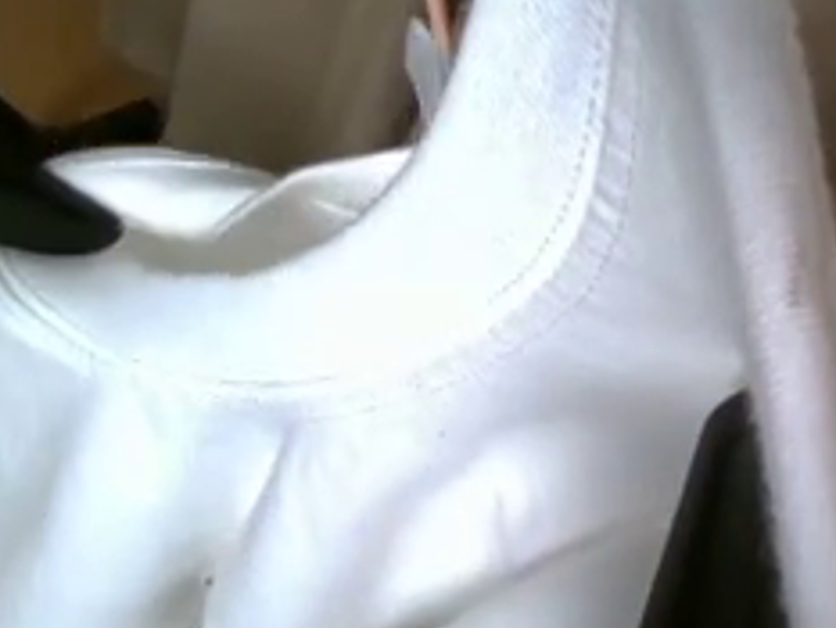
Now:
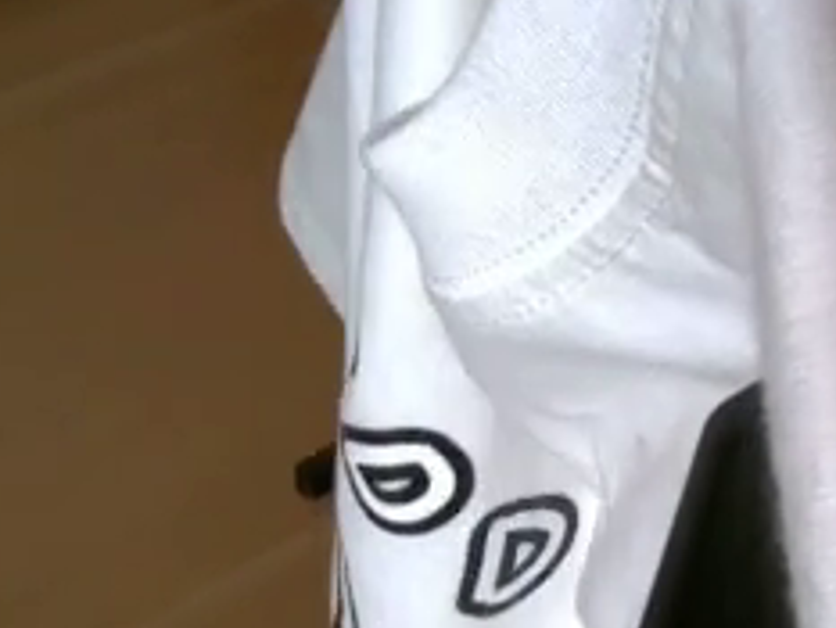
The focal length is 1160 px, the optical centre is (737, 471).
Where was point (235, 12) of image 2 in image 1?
out of view
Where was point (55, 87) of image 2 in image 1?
out of view
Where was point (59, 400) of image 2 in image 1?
out of view
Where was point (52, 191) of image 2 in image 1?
out of view
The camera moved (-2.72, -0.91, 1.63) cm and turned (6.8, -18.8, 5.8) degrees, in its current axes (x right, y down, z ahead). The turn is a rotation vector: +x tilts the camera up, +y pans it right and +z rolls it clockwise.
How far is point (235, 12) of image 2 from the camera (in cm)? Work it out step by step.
Match in image 1: out of view, so can't triangulate
Depth by eye: about 164.2 cm
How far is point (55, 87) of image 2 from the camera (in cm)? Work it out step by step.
Match in image 1: out of view, so can't triangulate
Depth by eye: about 153.6 cm
